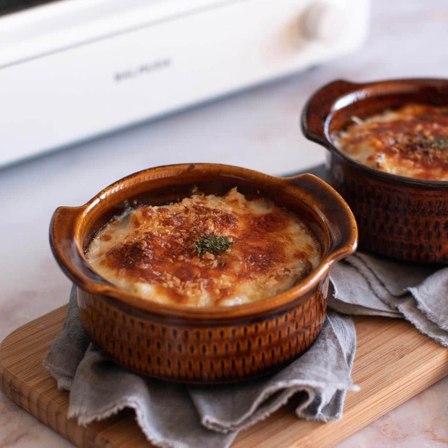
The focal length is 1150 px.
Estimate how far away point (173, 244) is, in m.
0.630
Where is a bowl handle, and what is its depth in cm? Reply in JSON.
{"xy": [329, 215], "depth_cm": 63.1}
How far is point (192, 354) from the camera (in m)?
0.578
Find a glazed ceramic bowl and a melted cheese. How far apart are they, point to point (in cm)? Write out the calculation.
Glazed ceramic bowl: at (202, 327), depth ≈ 56.7 cm
Melted cheese: at (209, 276), depth ≈ 60.6 cm
Gap across the image ≈ 2.4 cm
Depth gap = 60.6 - 56.7 = 3.9 cm
Straight-line distance = sqrt(gap across the image^2 + depth gap^2) = sqrt(2.4^2 + 3.9^2) = 4.6 cm
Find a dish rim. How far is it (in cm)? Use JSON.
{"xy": [183, 308], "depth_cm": 56.1}
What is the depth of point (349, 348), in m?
0.635
